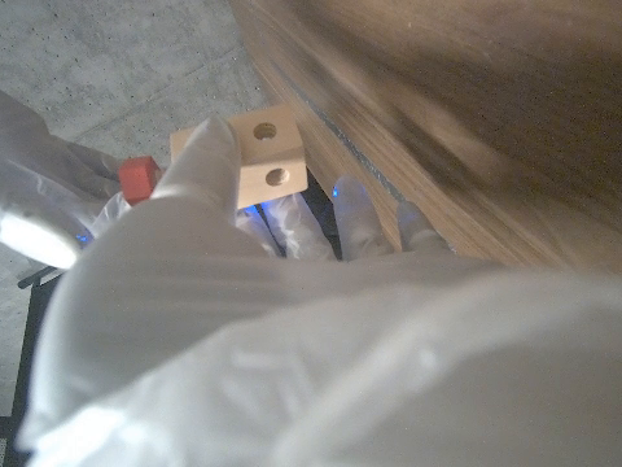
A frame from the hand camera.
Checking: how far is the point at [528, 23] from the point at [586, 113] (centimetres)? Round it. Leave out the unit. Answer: 4
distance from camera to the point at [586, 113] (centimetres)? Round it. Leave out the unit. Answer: 10
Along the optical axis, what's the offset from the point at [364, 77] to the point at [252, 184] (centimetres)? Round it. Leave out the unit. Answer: -10
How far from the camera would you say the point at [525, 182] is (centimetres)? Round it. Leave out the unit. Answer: 14
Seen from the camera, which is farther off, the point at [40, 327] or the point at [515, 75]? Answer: point at [40, 327]
